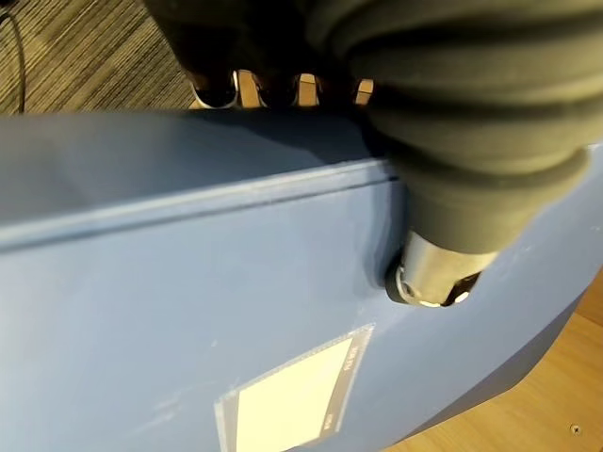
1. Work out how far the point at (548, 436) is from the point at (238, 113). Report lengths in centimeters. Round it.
54
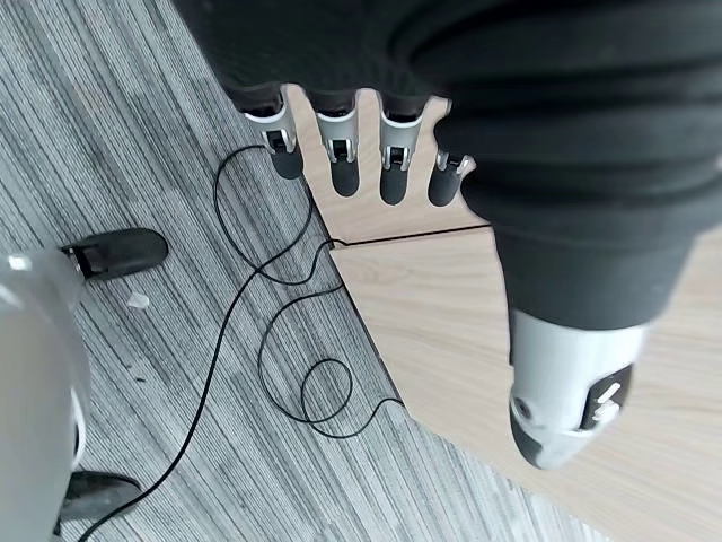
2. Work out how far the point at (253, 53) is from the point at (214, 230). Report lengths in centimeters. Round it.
59
